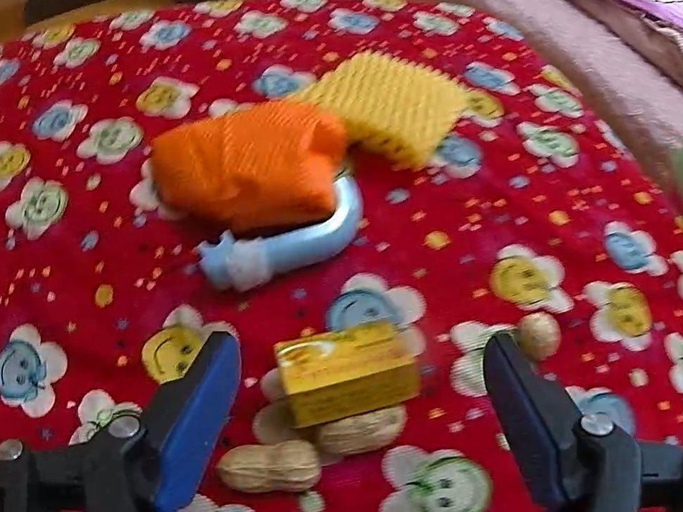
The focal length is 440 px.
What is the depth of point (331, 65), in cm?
27.3
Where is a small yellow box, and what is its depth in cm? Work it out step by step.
Pixel: (358, 370)
Edges: (284, 387), (411, 355)
Size in the image = √((411 − 284)² + (387 − 355)²) = 131 px
Real size ≈ 4.0 cm
Depth = focal length × real size / size in the image = 440 × 4.0 / 131 = 13.4 cm
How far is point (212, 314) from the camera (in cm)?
15.6
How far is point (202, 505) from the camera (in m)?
0.112
